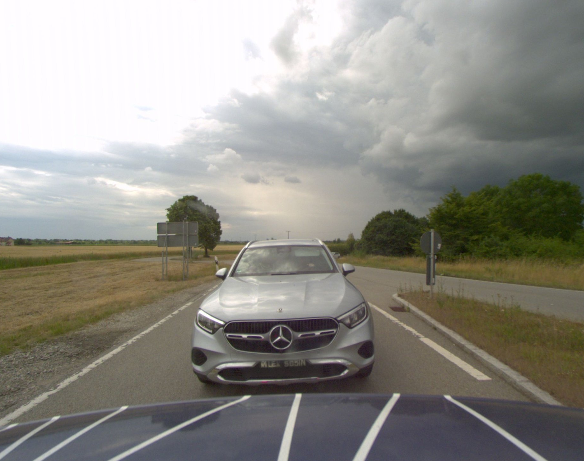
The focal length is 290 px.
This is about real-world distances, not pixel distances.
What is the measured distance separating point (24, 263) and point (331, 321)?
30676 mm

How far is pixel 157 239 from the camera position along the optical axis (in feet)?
48.8

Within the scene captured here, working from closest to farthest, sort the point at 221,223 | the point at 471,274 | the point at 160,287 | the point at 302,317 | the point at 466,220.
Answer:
the point at 302,317, the point at 160,287, the point at 471,274, the point at 466,220, the point at 221,223

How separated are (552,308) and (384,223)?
35662mm

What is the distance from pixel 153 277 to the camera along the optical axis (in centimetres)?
1607

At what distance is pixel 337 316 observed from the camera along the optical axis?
2782 mm

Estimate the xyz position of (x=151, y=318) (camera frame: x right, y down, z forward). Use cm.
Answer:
(-337, 213, 695)

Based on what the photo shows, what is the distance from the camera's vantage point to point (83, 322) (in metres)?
6.80

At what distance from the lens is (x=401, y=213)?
50.8 m

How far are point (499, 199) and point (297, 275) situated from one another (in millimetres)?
29726

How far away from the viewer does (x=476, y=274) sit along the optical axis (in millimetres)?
15716

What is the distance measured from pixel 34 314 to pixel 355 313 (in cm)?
899

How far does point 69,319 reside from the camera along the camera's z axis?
7311mm

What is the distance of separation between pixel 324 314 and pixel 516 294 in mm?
9885

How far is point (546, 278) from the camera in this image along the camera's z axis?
12.7 m

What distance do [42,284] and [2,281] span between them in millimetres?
3700

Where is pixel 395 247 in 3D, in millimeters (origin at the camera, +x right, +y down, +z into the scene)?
(14704, 2471, 40489)

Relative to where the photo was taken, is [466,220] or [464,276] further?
[466,220]

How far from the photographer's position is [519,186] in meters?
25.7

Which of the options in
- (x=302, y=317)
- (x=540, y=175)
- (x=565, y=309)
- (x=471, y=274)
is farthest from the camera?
(x=540, y=175)

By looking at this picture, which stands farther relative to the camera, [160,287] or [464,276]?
[464,276]

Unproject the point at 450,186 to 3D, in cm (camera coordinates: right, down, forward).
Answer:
(1337, -361, 2432)
